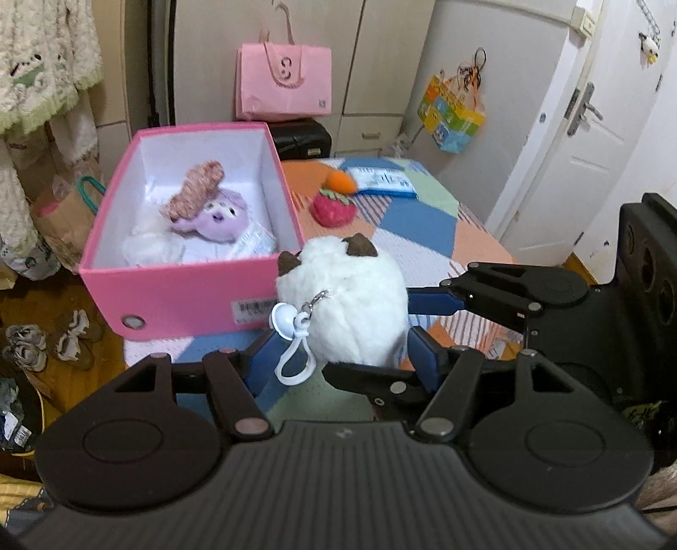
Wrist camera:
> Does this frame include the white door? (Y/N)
Y
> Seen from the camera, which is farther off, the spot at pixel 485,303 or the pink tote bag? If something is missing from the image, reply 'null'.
pink tote bag
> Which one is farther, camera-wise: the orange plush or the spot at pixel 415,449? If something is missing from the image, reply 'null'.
orange plush
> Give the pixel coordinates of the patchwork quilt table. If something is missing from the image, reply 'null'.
423,229
